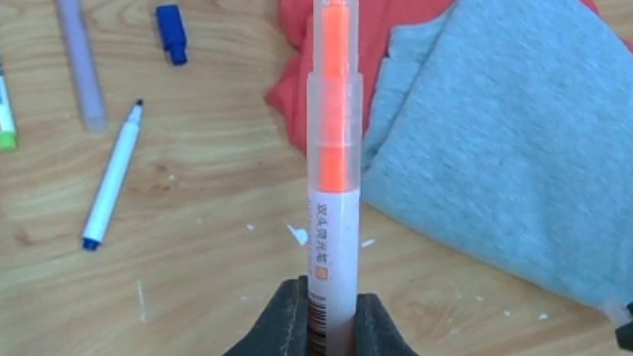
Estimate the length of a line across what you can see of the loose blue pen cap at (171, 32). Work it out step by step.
Physical size ≈ 3.6 cm
Endpoints: (164, 5), (181, 65)
Apparent size = √((181 - 164)² + (65 - 5)²) = 62 px
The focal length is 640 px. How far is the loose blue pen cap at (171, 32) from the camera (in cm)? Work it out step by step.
Depth = focal length · physical size / apparent size = 640 · 3.6 / 62 = 37.2 cm
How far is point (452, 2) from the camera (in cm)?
40.3
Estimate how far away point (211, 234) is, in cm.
35.1
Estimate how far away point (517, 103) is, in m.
0.39
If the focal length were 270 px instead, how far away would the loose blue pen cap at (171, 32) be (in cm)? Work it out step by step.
Depth = focal length · physical size / apparent size = 270 · 3.6 / 62 = 15.7 cm
